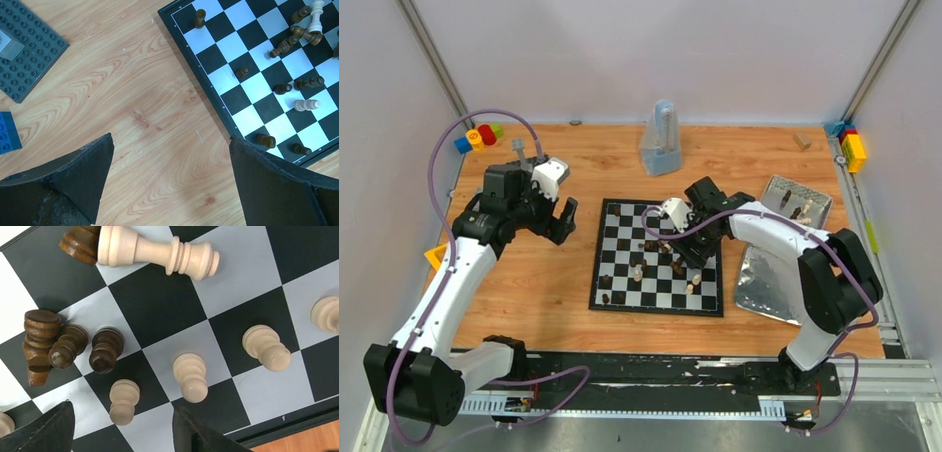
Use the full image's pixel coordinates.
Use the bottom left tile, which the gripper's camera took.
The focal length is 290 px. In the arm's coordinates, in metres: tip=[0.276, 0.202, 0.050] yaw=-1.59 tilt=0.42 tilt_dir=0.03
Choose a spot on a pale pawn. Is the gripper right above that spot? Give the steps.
Pale pawn: at (123, 401)
Where the gripper would land: (121, 409)
Error right in the image ≈ 0.002 m
Error up in the image ≈ 0.008 m
Image right, in the arm's axes = (cos(yaw), sin(yaw)) = (cos(-1.59), sin(-1.59)) = (-0.019, -1.000)
Image up, in the arm's axes = (-sin(yaw), cos(yaw)) = (1.000, -0.019)
Move = error right × image right + error up × image up = 0.002 × (-0.019, -1.000) + 0.008 × (1.000, -0.019) = (0.008, -0.002) m
Target = tip + move = (0.276, 0.202) + (0.008, -0.002) = (0.284, 0.200) m
Distance to move = √(0.008² + (-0.002)²) = 0.008 m
Lined up (within 0.02 m)? 0.008 < 0.02, so yes
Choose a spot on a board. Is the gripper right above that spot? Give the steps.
Board: at (175, 302)
Where the gripper would land: (121, 409)
Error right in the image ≈ 0.026 m
Error up in the image ≈ 0.052 m
Image right, in the arm's axes = (cos(yaw), sin(yaw)) = (cos(-1.59), sin(-1.59)) = (-0.019, -1.000)
Image up, in the arm's axes = (-sin(yaw), cos(yaw)) = (1.000, -0.019)
Move = error right × image right + error up × image up = 0.026 × (-0.019, -1.000) + 0.052 × (1.000, -0.019) = (0.052, -0.027) m
Target = tip + move = (0.276, 0.202) + (0.052, -0.027) = (0.328, 0.175) m
Distance to move = √(0.052² + (-0.027)²) = 0.059 m
Lined up (within 0.02 m)? 0.059 ≥ 0.02, so no
